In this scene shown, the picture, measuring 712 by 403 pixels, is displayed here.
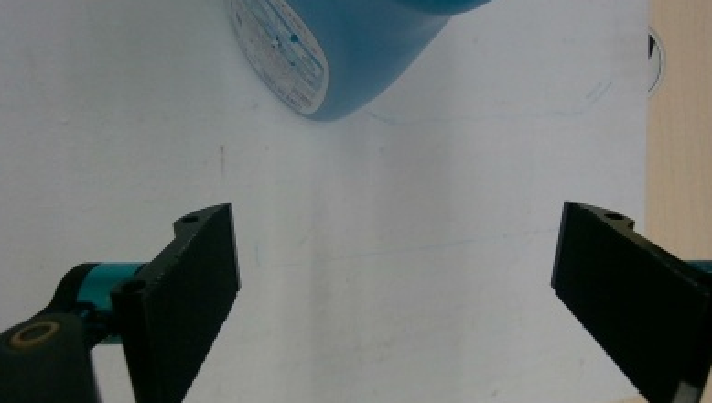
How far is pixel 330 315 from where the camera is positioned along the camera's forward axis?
22.2 cm

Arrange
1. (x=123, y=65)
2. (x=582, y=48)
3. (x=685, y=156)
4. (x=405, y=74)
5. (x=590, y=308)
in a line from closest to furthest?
(x=590, y=308) < (x=123, y=65) < (x=405, y=74) < (x=582, y=48) < (x=685, y=156)

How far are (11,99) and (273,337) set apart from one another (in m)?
0.169

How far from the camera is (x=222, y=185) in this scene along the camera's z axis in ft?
0.667

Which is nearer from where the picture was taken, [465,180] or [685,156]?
[465,180]

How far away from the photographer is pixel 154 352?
62mm

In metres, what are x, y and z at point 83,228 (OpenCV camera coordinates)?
(-0.132, 0.013, 0.191)

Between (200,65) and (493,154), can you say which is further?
(493,154)

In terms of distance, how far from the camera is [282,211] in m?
0.211

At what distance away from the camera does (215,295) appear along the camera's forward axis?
0.286 feet

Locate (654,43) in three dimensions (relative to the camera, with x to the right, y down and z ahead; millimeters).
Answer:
(209, -111, 278)

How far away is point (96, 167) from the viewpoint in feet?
0.622

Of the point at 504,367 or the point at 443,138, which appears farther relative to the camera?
the point at 504,367

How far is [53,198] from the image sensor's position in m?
0.187

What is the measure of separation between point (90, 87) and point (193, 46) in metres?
0.051

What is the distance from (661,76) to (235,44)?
29.1 cm

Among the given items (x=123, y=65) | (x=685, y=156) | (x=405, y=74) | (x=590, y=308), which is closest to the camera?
(x=590, y=308)

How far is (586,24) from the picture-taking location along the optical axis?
24.3 centimetres

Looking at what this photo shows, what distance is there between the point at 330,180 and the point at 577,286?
0.142m

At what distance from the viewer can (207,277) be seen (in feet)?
0.273

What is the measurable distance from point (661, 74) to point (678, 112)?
0.032 m

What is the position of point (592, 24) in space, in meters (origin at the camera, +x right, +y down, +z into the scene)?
(0.145, -0.109, 0.244)

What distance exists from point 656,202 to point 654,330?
0.274m
